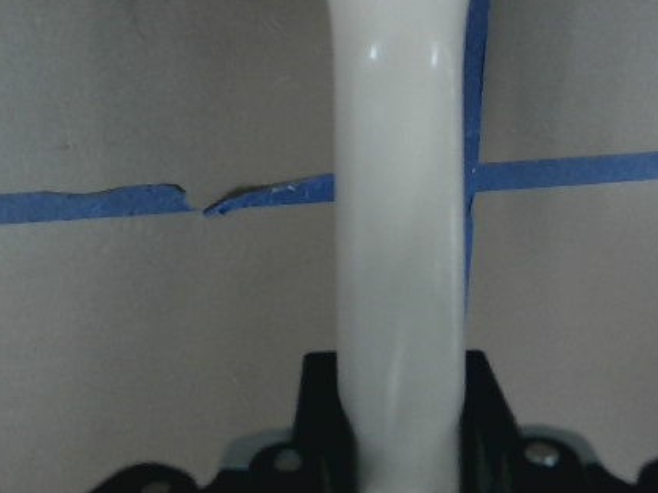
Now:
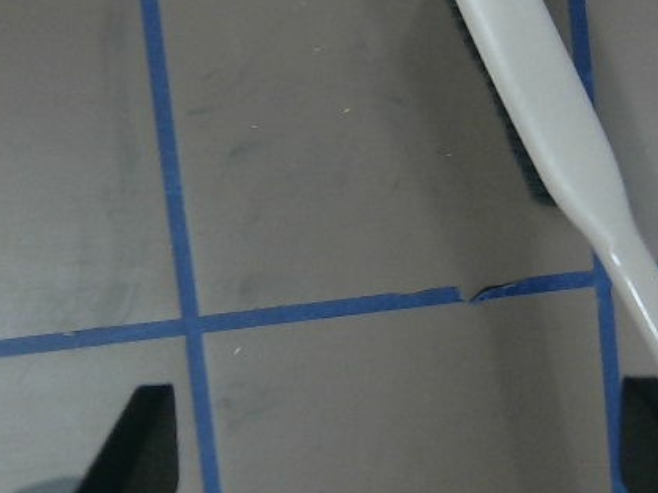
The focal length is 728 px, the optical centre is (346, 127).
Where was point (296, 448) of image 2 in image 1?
out of view
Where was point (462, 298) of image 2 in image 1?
[187, 205]
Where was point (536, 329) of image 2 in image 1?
[330, 259]
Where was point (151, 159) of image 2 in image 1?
out of view
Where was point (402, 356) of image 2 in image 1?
[77, 295]
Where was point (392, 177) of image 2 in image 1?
out of view
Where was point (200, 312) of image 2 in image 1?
out of view
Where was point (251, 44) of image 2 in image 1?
out of view
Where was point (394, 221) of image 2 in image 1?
[42, 52]
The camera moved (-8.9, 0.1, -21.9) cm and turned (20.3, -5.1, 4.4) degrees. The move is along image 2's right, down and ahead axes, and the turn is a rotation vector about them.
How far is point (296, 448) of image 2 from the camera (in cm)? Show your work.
Same point in image 1: out of view, so can't triangulate
Estimated depth ≈ 41.8 cm
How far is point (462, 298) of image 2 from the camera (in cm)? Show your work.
Same point in image 1: (187, 205)
Lens distortion: small
Without the rotation = (187, 205) rotated by (-20.3, 5.1, -4.4) degrees = (258, 496)
Shift in x = 258 − 462 = -204 px
Pixels from centre = 258 − 346 = -88 px
Depth = (focal length × move right − pixels from centre × move ahead) ÷ shift = (728 × (-8.9) − (-88) × (-21.9)) ÷ (-204) = (-6479.2 − 1927.2) ÷ (-204) = -8406.4 ÷ (-204) = 41.2 cm
